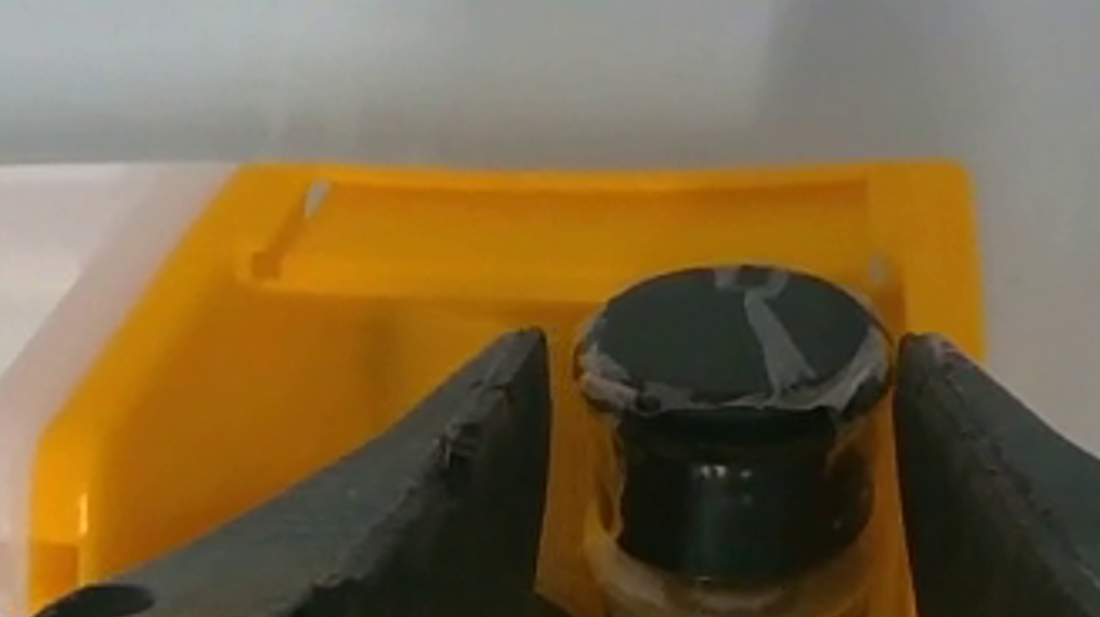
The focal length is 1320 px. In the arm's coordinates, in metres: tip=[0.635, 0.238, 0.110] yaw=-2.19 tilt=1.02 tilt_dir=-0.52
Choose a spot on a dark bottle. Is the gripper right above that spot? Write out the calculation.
Dark bottle: at (732, 380)
Going straight down, the gripper lands at: (719, 355)
Offset right in the picture ≈ 0.005 m
Offset up in the picture ≈ -0.004 m
Picture right, in the arm's axes = (cos(yaw), sin(yaw)) = (cos(-2.19), sin(-2.19)) = (-0.580, -0.814)
Picture up, in the arm's axes = (-sin(yaw), cos(yaw)) = (0.814, -0.580)
Move = offset right · picture right + offset up · picture up = 0.005 · (-0.580, -0.814) + (-0.004) · (0.814, -0.580) = (-0.006, -0.002) m
Goal = tip + move = (0.635, 0.238) + (-0.006, -0.002) = (0.629, 0.236) m
Distance to move = √((-0.006)² + (-0.002)²) = 0.006 m
Lined up (within 0.02 m)? 0.006 < 0.02, so yes
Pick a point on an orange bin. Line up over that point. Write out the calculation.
Orange bin: at (330, 290)
Going straight down, the gripper lands at: (719, 355)
Offset right in the picture ≈ -0.070 m
Offset up in the picture ≈ 0.010 m
Picture right, in the arm's axes = (cos(yaw), sin(yaw)) = (cos(-2.19), sin(-2.19)) = (-0.580, -0.814)
Picture up, in the arm's axes = (-sin(yaw), cos(yaw)) = (0.814, -0.580)
Move = offset right · picture right + offset up · picture up = -0.070 · (-0.580, -0.814) + 0.010 · (0.814, -0.580) = (0.049, 0.051) m
Goal = tip + move = (0.635, 0.238) + (0.049, 0.051) = (0.684, 0.289) m
Distance to move = √(0.049² + 0.051²) = 0.071 m
Lined up to begin with (within 0.02 m)? 0.071 ≥ 0.02, so no
